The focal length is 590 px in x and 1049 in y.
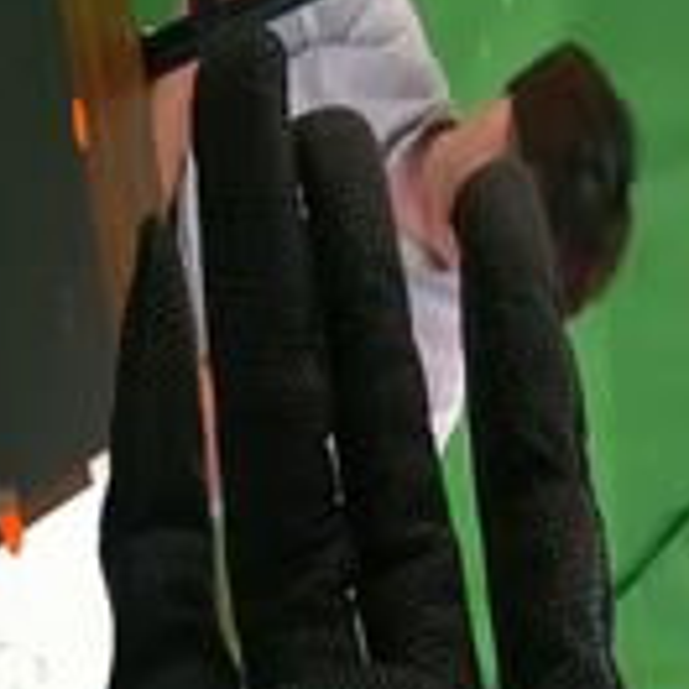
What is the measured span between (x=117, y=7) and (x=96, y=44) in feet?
0.138

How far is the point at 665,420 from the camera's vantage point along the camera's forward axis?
1.293 m

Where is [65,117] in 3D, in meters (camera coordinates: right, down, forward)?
(-0.155, -0.070, 0.342)

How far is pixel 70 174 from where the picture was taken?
33.8cm

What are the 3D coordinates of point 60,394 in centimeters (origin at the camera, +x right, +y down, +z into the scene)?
(-14.2, 1.5, 30.1)

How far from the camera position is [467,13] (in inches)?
47.27

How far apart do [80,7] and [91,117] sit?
3.8 centimetres

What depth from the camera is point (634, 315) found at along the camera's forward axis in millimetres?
1284

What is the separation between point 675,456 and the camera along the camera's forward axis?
1.295m

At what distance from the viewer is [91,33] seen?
1.252 ft

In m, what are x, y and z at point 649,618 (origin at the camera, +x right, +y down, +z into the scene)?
(0.710, 0.358, 1.310)

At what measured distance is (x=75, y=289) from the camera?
32.9cm

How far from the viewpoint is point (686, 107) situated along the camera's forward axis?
1239 mm

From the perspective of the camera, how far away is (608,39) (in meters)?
1.217
